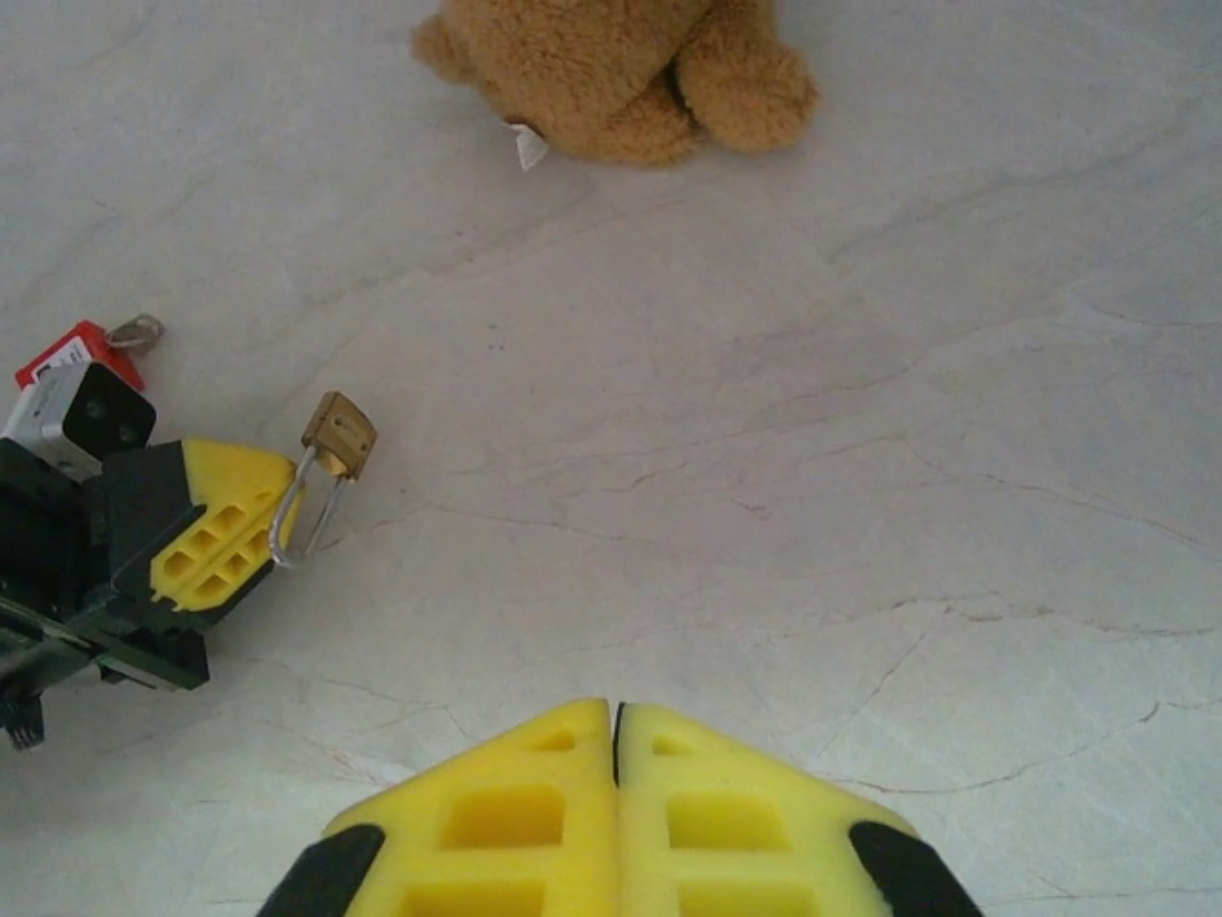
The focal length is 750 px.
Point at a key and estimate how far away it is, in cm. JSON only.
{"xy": [134, 331], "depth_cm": 37.4}
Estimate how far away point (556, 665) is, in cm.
30.4
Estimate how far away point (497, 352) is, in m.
0.348
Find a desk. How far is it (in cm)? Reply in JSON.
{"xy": [860, 383], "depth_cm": 31.6}
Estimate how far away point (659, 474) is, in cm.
31.9
